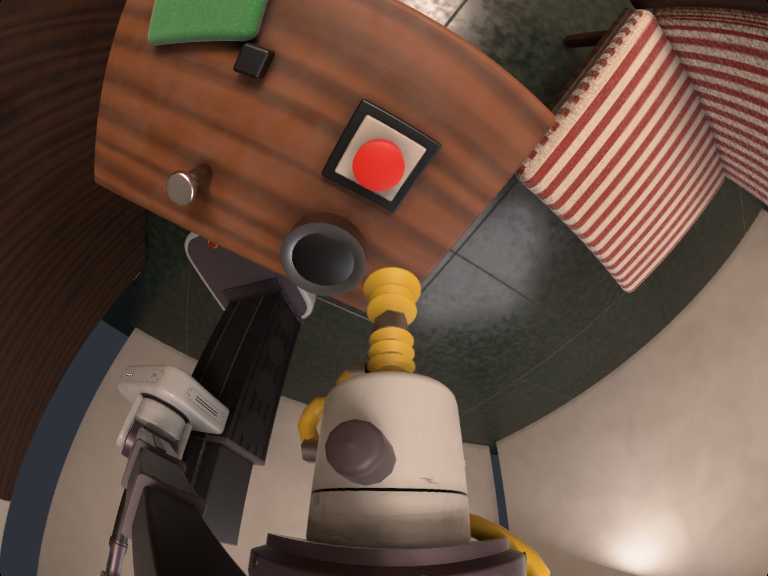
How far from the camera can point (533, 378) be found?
2.02 metres

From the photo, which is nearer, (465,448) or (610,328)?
(610,328)

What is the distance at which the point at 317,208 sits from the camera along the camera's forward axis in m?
0.35

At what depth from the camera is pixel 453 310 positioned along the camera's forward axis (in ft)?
5.10

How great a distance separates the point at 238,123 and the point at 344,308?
1.32 metres

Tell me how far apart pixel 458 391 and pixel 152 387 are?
2.04 m

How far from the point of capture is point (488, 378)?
2.00 meters

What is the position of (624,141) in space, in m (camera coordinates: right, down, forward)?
(0.628, -0.383, 0.498)

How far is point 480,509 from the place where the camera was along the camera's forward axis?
2301 millimetres

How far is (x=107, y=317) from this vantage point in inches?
69.07

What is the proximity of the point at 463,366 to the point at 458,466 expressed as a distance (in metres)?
1.98

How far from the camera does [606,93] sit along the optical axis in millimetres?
432

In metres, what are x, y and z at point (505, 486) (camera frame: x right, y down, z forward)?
(1.343, 2.194, 2.466)

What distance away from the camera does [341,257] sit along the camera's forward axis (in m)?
0.34

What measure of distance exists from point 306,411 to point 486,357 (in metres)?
1.94

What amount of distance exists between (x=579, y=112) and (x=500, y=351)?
5.200 ft

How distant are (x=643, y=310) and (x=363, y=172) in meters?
2.37

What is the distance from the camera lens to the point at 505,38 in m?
0.70

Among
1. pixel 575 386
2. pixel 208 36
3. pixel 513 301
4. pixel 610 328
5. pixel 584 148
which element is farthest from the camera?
pixel 575 386

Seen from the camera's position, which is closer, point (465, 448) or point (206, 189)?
point (206, 189)

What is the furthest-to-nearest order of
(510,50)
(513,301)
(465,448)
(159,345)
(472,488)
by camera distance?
(465,448), (472,488), (159,345), (513,301), (510,50)

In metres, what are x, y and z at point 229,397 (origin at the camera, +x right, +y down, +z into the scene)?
(-0.479, 0.339, 0.762)

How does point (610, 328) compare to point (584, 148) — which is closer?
point (584, 148)
